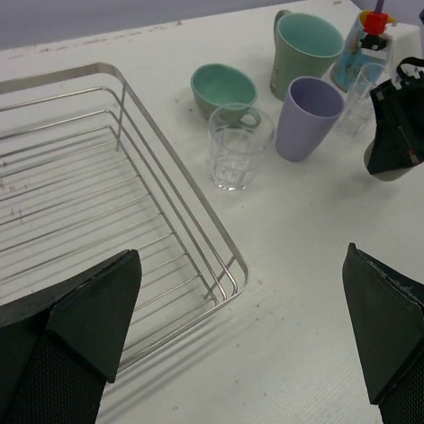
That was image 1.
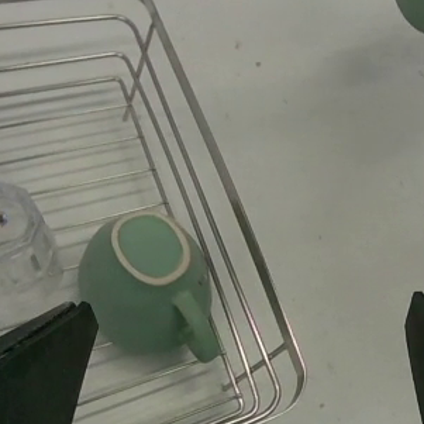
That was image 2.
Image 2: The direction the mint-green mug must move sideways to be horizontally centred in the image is right.
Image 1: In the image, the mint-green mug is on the right.
